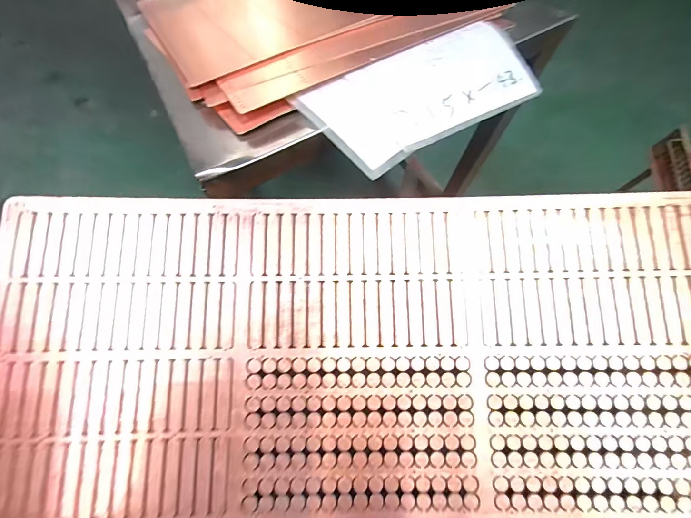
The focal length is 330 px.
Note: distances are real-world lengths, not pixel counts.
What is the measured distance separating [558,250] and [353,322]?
0.18 m

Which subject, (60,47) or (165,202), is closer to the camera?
(165,202)

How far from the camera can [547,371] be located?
0.25m

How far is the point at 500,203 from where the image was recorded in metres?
0.28

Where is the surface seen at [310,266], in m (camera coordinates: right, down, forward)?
(-0.029, 0.006, 0.271)

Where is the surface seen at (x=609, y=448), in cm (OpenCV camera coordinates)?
(19.5, 14.0, 24.2)

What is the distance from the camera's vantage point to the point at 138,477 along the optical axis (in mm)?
239

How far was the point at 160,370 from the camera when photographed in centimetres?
25.3

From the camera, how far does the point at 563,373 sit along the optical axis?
25.2 cm

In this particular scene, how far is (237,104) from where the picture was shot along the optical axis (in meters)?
0.38

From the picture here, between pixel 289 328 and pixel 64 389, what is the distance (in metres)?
0.17

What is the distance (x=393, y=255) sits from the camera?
0.895ft

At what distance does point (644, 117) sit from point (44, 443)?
1817mm

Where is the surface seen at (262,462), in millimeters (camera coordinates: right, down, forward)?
(-62, 152, 245)

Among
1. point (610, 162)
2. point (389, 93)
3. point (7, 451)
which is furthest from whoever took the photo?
point (610, 162)

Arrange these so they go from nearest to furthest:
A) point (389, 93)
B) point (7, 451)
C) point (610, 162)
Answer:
point (7, 451)
point (389, 93)
point (610, 162)

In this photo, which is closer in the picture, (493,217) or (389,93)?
(493,217)

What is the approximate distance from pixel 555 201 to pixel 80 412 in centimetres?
40.7

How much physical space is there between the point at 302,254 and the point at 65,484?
237 mm

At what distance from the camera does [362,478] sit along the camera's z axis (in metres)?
0.24

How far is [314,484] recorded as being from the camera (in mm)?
244

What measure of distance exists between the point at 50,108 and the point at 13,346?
1462mm
